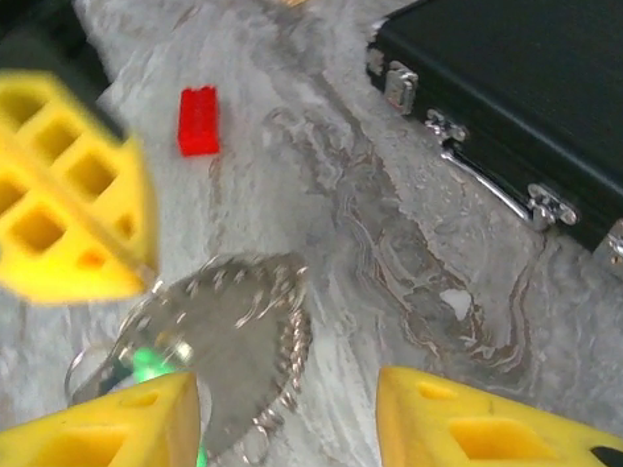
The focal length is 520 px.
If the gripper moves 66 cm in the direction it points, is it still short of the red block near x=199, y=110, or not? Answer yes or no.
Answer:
No
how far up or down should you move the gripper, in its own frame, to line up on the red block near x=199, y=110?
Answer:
Down 4.5 cm
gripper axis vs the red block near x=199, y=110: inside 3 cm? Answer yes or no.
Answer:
No
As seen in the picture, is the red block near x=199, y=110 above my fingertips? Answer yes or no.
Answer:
Yes
